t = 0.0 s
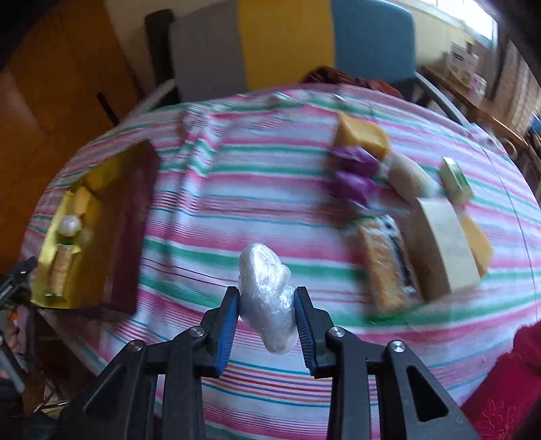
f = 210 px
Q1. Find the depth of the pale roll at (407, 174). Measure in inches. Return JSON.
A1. {"value_in": 7.8}

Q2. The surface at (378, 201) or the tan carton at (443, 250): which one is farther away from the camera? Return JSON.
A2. {"value": "surface at (378, 201)"}

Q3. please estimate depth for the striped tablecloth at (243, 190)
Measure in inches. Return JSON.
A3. {"value_in": 10.1}

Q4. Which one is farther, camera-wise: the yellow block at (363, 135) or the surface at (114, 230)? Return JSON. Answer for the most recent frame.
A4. {"value": "surface at (114, 230)"}

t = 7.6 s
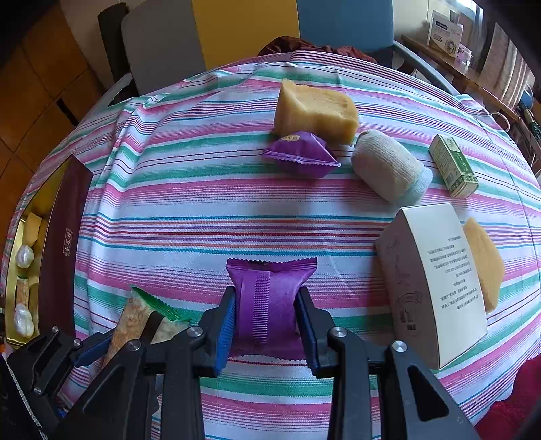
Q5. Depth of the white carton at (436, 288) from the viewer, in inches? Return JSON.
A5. {"value_in": 3.2}

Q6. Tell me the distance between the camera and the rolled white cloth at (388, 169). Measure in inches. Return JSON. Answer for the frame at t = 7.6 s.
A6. {"value_in": 5.3}

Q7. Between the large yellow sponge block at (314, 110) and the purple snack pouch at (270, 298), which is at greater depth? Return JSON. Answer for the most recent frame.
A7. {"value": "large yellow sponge block"}

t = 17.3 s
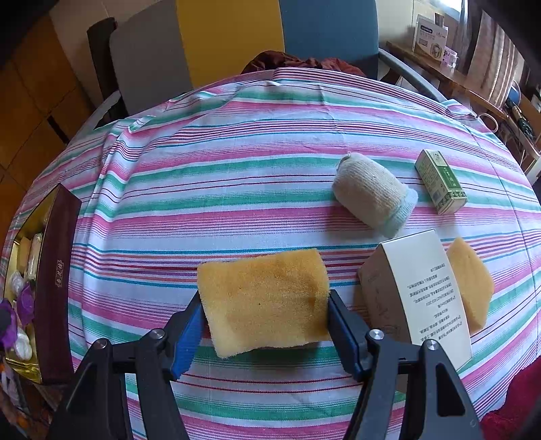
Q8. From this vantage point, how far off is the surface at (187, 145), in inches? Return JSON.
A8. {"value_in": 9.4}

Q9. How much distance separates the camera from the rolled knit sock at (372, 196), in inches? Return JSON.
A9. {"value_in": 5.5}

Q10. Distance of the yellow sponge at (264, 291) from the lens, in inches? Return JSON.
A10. {"value_in": 4.3}

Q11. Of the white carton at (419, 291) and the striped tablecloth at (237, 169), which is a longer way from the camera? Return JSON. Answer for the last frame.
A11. {"value": "striped tablecloth"}

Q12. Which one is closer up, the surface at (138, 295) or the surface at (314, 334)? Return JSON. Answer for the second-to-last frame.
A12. {"value": "surface at (314, 334)"}

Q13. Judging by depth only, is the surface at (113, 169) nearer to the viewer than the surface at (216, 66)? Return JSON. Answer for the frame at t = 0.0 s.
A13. {"value": true}

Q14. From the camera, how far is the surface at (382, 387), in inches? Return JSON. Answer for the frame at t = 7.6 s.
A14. {"value_in": 2.2}

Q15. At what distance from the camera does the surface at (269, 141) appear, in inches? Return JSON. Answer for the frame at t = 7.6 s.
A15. {"value_in": 7.9}

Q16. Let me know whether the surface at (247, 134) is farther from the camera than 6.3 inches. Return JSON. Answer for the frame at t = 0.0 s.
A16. {"value": true}

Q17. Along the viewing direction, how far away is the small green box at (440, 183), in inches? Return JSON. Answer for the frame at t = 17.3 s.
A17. {"value_in": 6.1}

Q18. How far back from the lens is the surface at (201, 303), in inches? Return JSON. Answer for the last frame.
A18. {"value_in": 4.1}

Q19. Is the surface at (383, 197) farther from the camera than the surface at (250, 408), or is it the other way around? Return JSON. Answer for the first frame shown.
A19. {"value": "surface at (383, 197)"}

